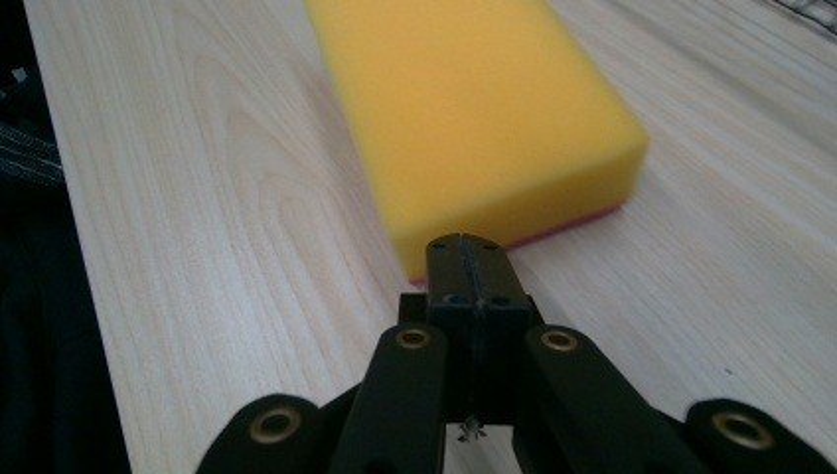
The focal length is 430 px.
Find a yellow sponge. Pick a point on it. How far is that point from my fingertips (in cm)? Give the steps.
Where the fingertips would meet: at (451, 261), depth ~ 11.2 cm
Yellow sponge: at (500, 141), depth ~ 11.3 cm
Forward = object depth - fingertip depth = 11.3 - 11.2 = 0.1 cm
Right of the fingertips ~ 1.3 cm
Down from the fingertips ~ -3.2 cm
Total distance = sqrt(forward**2 + right**2 + down**2) = sqrt(0.1**2 + 1.3**2 + (-3.2)**2) = 3.5 cm
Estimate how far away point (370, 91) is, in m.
0.13
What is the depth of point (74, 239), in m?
0.21
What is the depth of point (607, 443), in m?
0.05
